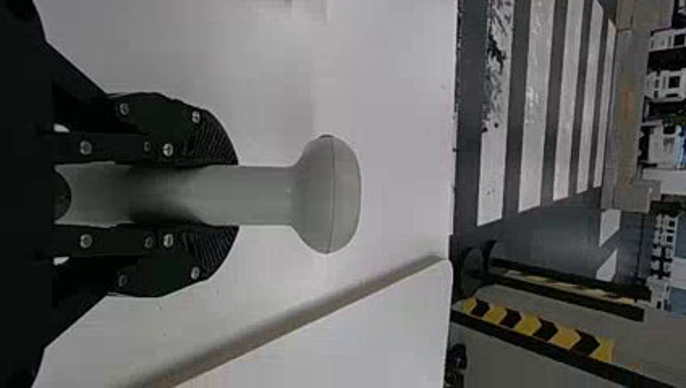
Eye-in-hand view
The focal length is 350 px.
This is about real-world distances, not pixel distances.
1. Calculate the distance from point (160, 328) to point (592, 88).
~5.25 meters.
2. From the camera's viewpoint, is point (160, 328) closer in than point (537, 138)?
Yes.
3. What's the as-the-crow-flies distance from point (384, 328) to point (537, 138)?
~3.10 meters.
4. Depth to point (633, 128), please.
~5.97 meters.
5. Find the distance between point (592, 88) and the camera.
~4.25 meters.
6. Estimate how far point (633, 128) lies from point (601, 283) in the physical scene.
~5.42 meters.
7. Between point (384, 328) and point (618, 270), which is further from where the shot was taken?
Point (618, 270).
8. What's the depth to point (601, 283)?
~2.07 meters.
